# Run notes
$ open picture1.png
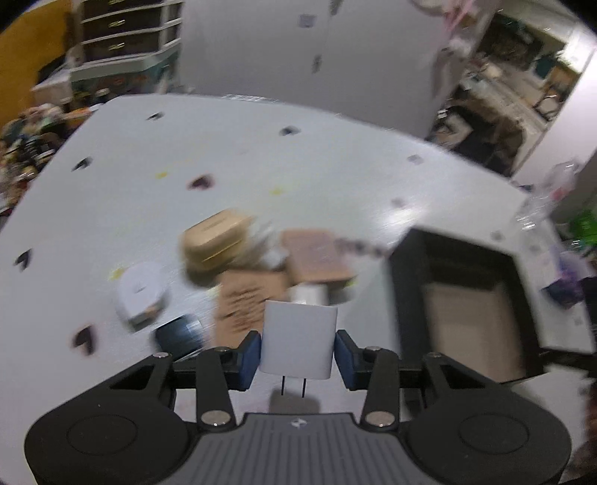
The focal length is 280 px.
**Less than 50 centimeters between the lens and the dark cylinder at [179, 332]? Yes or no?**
yes

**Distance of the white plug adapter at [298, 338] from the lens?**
roughly 14.0 centimeters

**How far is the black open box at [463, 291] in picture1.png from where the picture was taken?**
roughly 34.1 centimeters

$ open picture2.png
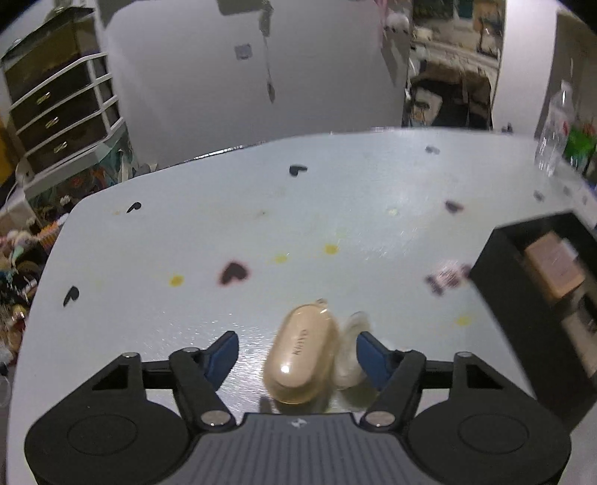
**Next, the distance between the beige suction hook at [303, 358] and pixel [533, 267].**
roughly 25.9 centimeters

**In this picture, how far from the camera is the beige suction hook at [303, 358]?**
roughly 17.3 centimeters

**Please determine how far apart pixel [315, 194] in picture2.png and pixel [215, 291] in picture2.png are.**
roughly 17.9 centimeters

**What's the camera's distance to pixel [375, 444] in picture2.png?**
roughly 5.2 centimeters

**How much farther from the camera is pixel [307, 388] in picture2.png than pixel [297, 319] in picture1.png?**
3.0 centimeters

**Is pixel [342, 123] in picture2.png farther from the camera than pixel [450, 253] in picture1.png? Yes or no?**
yes

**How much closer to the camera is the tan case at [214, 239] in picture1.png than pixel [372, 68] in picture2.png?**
61.1 centimeters

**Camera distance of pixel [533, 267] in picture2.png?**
roughly 21.9 centimeters

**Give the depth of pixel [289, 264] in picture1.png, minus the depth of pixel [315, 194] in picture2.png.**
-7.4 centimeters

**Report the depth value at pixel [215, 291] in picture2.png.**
roughly 26.0 centimeters

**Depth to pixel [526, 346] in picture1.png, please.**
roughly 26.2 centimeters

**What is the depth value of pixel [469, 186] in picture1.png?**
roughly 51.0 centimeters

